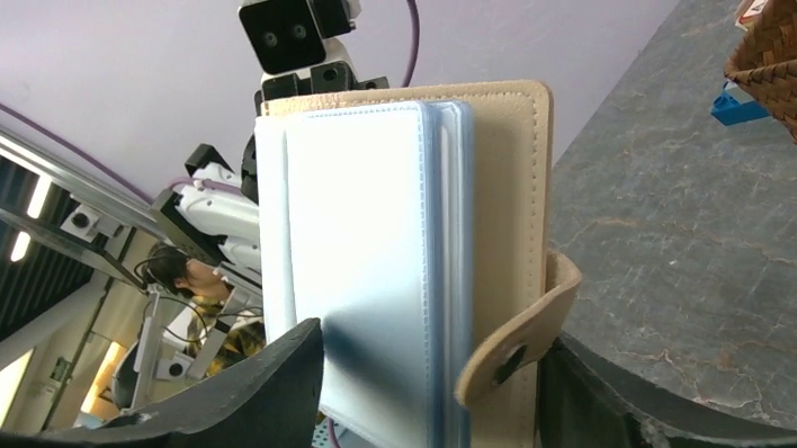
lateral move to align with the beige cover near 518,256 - Right: 2 centimeters
